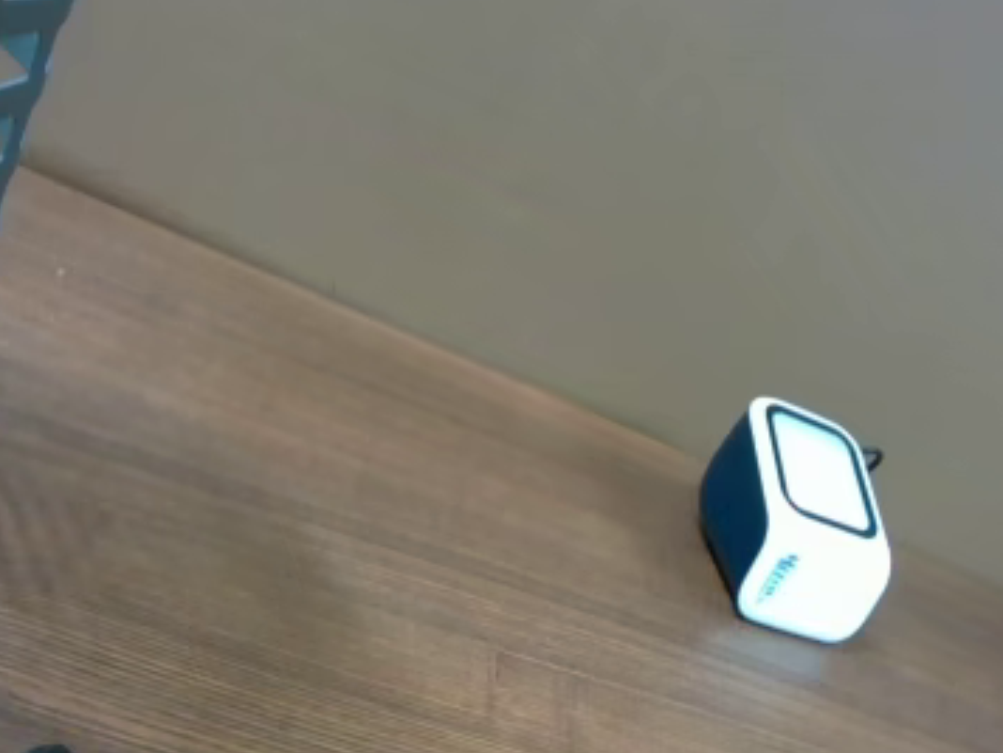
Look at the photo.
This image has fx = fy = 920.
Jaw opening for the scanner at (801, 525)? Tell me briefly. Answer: Looks like 10.5cm.
